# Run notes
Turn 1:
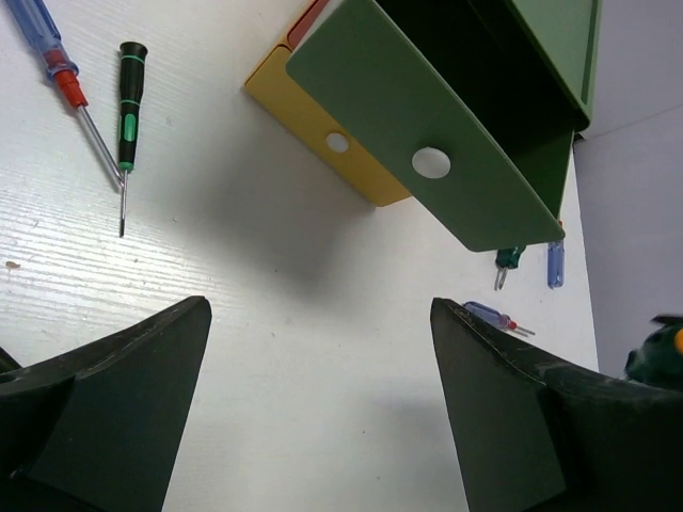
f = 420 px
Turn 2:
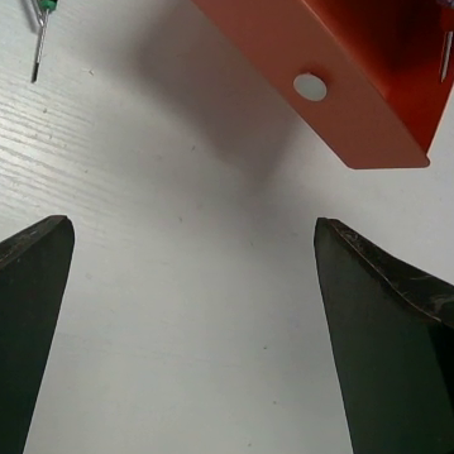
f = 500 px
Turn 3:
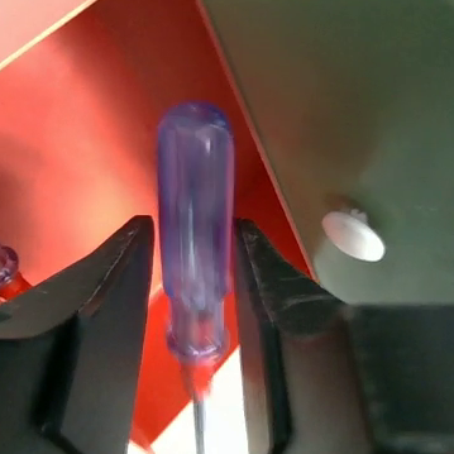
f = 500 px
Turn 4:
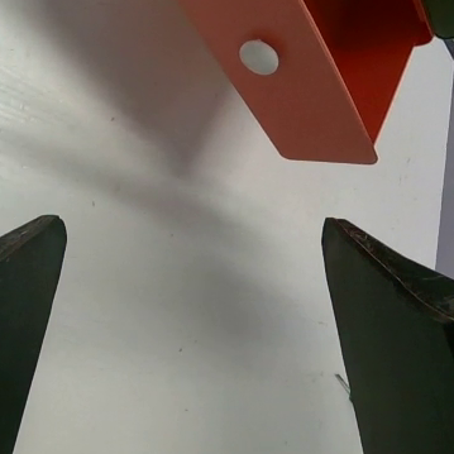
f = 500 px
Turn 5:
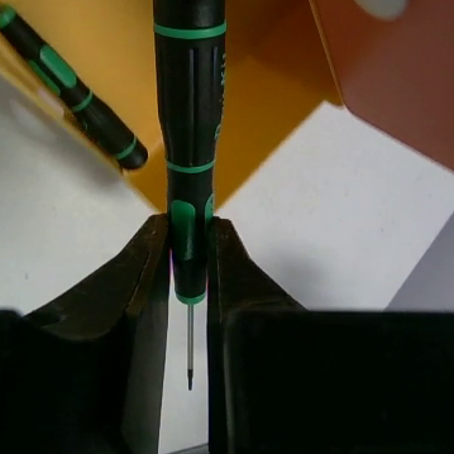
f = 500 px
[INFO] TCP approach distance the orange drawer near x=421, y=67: 5 centimetres
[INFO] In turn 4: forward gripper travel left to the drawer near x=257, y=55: 13 centimetres
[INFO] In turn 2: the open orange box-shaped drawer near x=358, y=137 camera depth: 33 centimetres
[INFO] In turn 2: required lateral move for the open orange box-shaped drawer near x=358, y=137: Right
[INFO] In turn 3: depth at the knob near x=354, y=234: 15 centimetres
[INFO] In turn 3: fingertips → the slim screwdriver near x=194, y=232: 1 centimetre
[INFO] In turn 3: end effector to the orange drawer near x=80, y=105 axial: 7 centimetres
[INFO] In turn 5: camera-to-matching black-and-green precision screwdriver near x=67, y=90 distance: 21 centimetres
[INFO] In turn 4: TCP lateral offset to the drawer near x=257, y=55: 3 centimetres right
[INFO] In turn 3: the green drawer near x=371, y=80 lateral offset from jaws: 4 centimetres right
